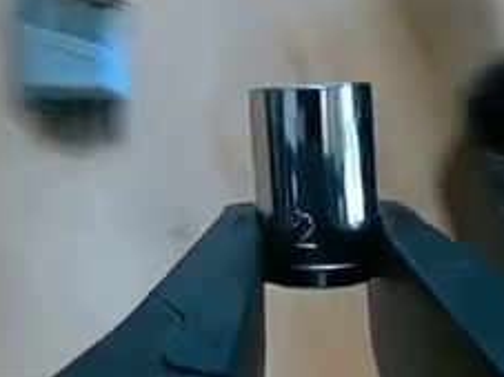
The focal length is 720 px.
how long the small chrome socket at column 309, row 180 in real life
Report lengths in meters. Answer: 0.03 meters.
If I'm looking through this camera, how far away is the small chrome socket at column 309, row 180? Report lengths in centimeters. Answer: 10 centimeters.
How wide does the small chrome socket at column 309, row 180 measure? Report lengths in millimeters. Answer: 16 millimeters.
